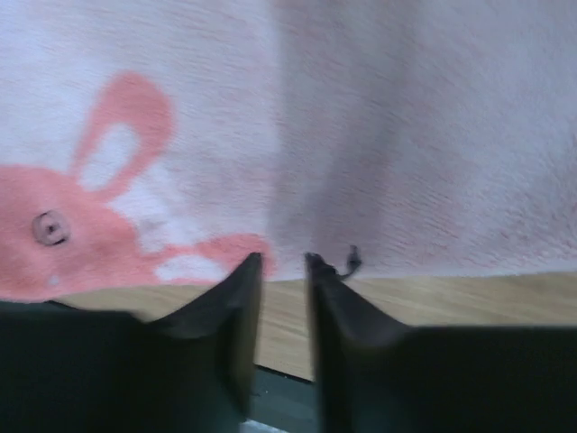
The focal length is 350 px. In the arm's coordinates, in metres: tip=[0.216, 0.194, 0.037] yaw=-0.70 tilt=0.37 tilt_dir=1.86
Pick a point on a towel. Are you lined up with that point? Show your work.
Towel: pixel (183, 135)
Going straight down, the gripper lands at: (299, 225)
Error right in the picture ≈ -0.051 m
Error up in the picture ≈ 0.039 m
Picture right, in the arm's axes = (cos(yaw), sin(yaw)) = (cos(-0.70), sin(-0.70)) = (0.765, -0.644)
Picture up, in the arm's axes = (-sin(yaw), cos(yaw)) = (0.644, 0.765)
Move = error right × picture right + error up × picture up = -0.051 × (0.765, -0.644) + 0.039 × (0.644, 0.765) = (-0.014, 0.063) m
Goal = tip + move = (0.216, 0.194) + (-0.014, 0.063) = (0.202, 0.257) m
Distance to move = √((-0.014)² + 0.063²) = 0.065 m
Lined up (within 0.02 m)? 0.065 ≥ 0.02, so no
